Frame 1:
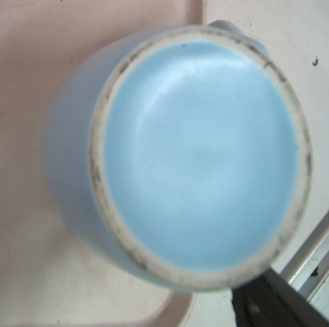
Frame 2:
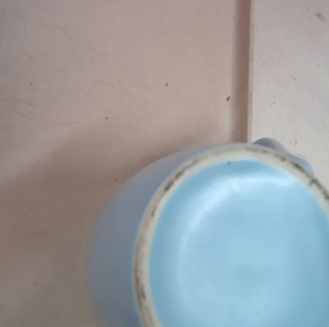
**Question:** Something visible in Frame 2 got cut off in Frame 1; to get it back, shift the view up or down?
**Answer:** up

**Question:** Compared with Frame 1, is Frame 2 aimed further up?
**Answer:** yes

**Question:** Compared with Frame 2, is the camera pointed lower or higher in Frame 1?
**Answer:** lower

